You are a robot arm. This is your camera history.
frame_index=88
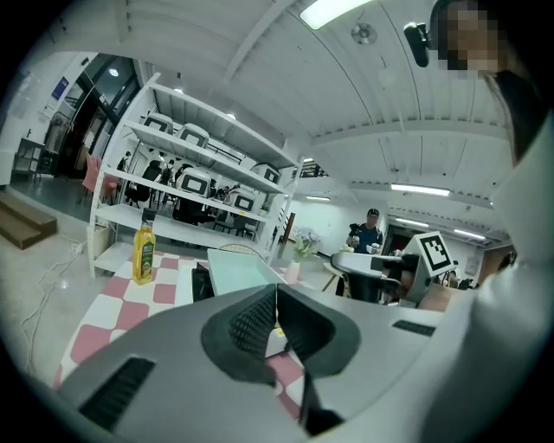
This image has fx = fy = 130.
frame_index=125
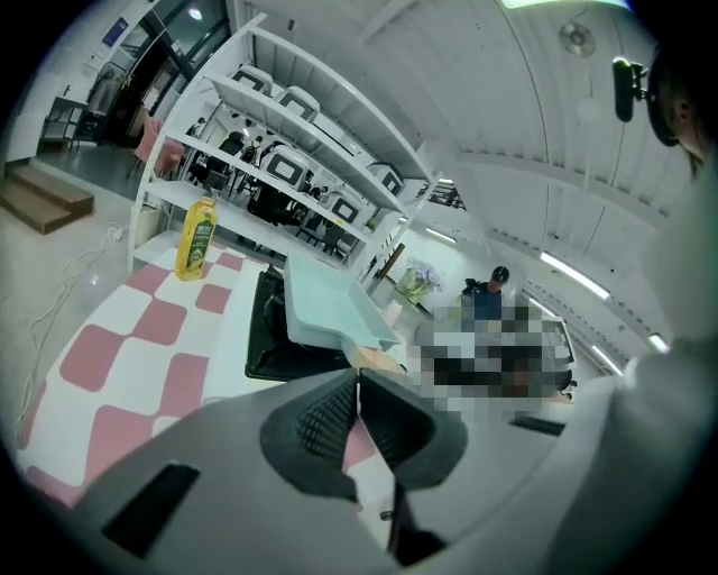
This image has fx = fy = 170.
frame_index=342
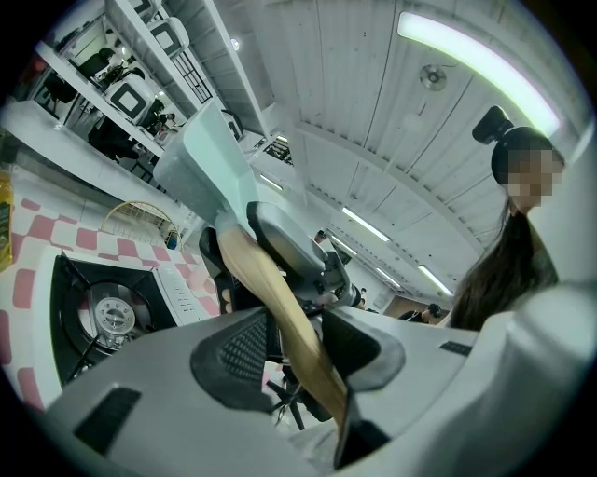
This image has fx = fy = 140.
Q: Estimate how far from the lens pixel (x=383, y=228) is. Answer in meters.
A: 3.16 meters
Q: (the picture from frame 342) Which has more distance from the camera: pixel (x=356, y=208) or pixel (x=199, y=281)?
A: pixel (x=356, y=208)
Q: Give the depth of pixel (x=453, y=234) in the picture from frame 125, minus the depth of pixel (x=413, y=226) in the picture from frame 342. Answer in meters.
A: 2.08 meters
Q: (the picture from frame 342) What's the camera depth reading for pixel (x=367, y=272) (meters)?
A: 4.71 meters
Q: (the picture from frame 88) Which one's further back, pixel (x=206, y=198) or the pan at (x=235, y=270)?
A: pixel (x=206, y=198)
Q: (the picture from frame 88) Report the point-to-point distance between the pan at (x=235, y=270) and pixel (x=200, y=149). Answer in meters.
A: 1.14 meters
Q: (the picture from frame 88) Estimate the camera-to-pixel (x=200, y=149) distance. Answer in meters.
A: 0.97 meters
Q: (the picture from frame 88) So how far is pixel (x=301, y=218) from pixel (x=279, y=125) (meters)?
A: 3.86 meters
